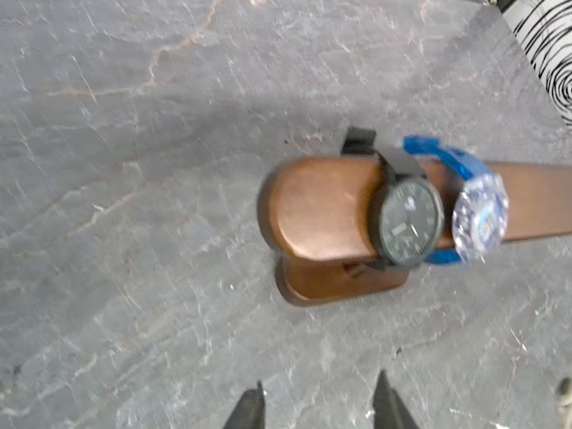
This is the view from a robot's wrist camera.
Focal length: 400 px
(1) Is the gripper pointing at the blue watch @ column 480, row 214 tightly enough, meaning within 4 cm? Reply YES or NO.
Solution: NO.
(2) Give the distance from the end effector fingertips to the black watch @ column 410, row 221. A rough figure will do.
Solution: About 11 cm.
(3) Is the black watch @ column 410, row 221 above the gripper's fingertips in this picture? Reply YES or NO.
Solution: YES.
